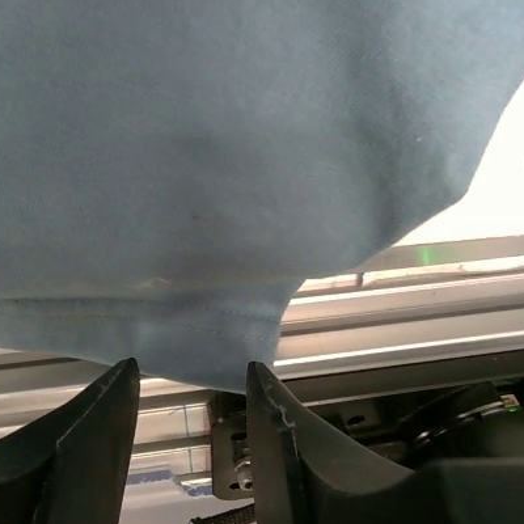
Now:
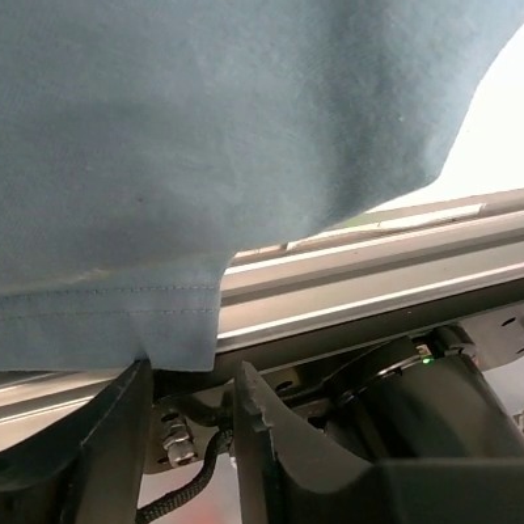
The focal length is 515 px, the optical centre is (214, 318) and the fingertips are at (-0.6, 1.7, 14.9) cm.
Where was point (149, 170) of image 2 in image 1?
[203, 193]
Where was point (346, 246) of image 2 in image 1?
[423, 286]
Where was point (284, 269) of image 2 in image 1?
[358, 303]
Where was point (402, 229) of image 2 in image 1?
[488, 273]
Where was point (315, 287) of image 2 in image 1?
[392, 325]
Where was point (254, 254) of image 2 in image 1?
[329, 288]
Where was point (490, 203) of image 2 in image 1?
out of view
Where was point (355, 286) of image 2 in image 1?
[435, 327]
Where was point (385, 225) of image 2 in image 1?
[468, 268]
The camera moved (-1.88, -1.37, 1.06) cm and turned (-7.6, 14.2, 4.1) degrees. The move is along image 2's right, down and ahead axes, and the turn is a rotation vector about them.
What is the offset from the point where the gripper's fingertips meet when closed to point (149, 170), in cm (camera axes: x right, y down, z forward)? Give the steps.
Match in image 1: (203, 193)
Lens distortion: small
Without the rotation = (203, 193) rotated by (7.6, -14.2, -4.1) degrees = (56, 117)
Disparity in x = 56 - 149 = -93 px
Pixels from centre = 56 - 214 = -158 px
Depth = (focal length * move right - pixels from centre * move ahead) / disparity = (515 * (-1.88) - (-158) * 1.06) / (-93) = (-968.2 - (-167.48)) / (-93) = -800.72 / (-93) = 8.6 cm
Right of the camera = (x - centre x) * depth / focal length = (149 - 214) * 8.6 / 515 = -1.1 cm
Down from the camera = (y - centre y) * depth / focal length = (170 - 318) * 8.6 / 515 = -2.5 cm
Offset = (right, down, depth) - fingertips = (-1.1, -2.5, 8.6) - (-0.6, 1.7, 14.9) = (-0.5, -4.2, -6.3) cm
Between the fingers? no
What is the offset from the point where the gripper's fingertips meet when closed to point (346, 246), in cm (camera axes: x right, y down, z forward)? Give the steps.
Match in image 1: (423, 286)
Lens distortion: small
Without the rotation = (423, 286) rotated by (7.6, -14.2, -4.1) degrees = (283, 211)
Disparity in x = 283 - 346 = -63 px
Pixels from centre = 283 - 214 = 69 px
Depth = (focal length * move right - pixels from centre * move ahead) / disparity = (515 * (-1.88) - 69 * 1.06) / (-63) = (-968.2 - 73.14) / (-63) = -1041.34 / (-63) = 16.5 cm
Right of the camera = (x - centre x) * depth / focal length = (346 - 214) * 16.5 / 515 = 4.2 cm
Down from the camera = (y - centre y) * depth / focal length = (246 - 318) * 16.5 / 515 = -2.3 cm
Offset = (right, down, depth) - fingertips = (4.2, -2.3, 16.5) - (-0.6, 1.7, 14.9) = (4.8, -4.0, 1.6) cm
Between the fingers? no
